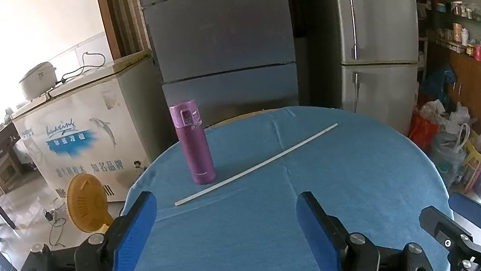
Jaw opening for the purple flask?
Answer:
6.2 centimetres
From the camera's point of view, which is nearer: the white chest freezer or the purple flask?
Answer:
the purple flask
Depth of the yellow fan from the viewer?
Answer:
96.4 centimetres
Between the purple flask @ (186, 117) and the long white stick @ (218, 185), how far is it?
Answer:
19.8 centimetres
